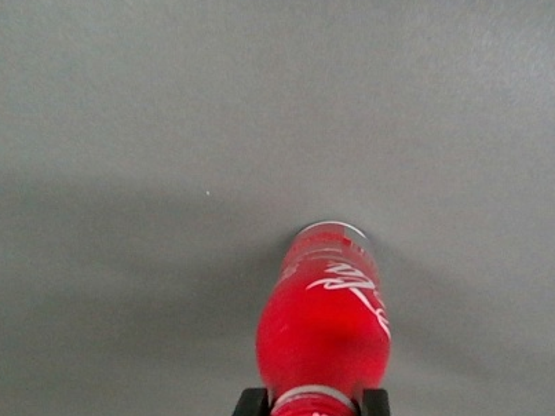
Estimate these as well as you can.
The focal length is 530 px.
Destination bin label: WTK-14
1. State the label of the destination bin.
WTK-14
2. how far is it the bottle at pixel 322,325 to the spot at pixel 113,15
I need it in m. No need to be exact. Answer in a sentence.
The real-world distance between the bottle at pixel 322,325 and the spot at pixel 113,15 is approximately 0.22 m.
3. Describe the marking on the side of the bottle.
White flowing script lettering
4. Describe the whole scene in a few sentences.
A shiny red bottle with white lettering is at the bottom of the view, with the tips of two dark gripper fingers on either side of it. The rest of the view is a plain grey surface, with soft shadows around the bottle.
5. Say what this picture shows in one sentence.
A red bottle with white script lettering sits between dark gripper fingers against a plain grey surface.
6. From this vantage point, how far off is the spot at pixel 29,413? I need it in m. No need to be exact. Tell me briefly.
The spot at pixel 29,413 sits 0.35 m from the camera.
